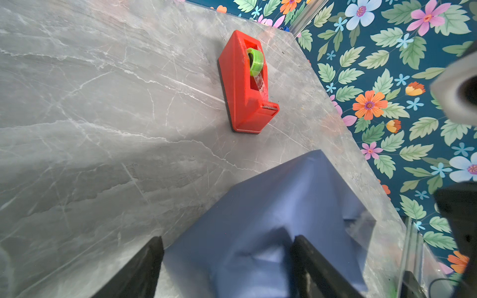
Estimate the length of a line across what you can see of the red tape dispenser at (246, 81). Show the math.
Physical span ≈ 7.8 cm
Edges: (223, 87), (267, 77)
Span in pixels = √((267 - 223)² + (87 - 77)²) = 45 px
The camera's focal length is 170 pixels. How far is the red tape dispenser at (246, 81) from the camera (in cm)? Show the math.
Depth = focal length × physical span / span in pixels = 170 × 7.8 / 45 = 29.5 cm
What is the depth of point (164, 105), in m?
0.237
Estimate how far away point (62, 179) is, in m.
0.155
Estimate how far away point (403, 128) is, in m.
0.509
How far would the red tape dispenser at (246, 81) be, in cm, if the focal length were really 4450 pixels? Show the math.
Depth = focal length × physical span / span in pixels = 4450 × 7.8 / 45 = 771.3 cm
